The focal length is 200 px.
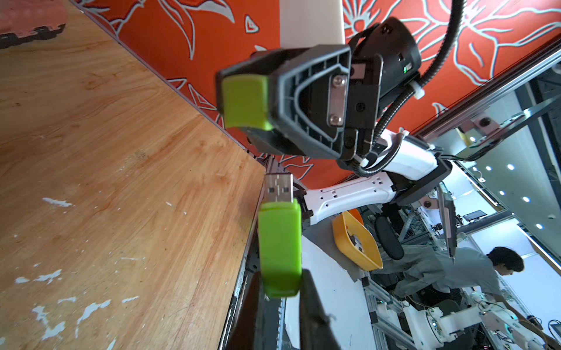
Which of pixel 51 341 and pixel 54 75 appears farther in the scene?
pixel 54 75

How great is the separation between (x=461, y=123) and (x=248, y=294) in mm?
774

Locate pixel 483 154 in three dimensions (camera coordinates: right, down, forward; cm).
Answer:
(45.9, -3.2, 45.2)

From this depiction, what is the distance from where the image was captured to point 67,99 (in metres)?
0.34

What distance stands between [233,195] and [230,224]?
76mm

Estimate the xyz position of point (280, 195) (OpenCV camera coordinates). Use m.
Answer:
(-0.001, 0.011, 0.090)

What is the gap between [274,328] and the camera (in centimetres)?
38.7

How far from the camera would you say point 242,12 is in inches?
20.05

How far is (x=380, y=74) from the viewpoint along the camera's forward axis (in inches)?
6.07

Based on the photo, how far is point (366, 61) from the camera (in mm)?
160

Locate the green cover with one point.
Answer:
[244,101]

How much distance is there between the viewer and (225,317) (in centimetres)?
33.5

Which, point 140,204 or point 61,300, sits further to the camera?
point 140,204

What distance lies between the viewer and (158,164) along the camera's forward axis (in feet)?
1.31

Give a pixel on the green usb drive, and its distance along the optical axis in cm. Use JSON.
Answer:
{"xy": [280, 248], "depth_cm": 8.8}

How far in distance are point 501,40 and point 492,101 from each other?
0.467 feet

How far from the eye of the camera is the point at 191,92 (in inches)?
25.08

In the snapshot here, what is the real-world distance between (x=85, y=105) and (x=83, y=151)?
0.332 ft

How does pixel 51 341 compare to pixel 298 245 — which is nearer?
pixel 298 245
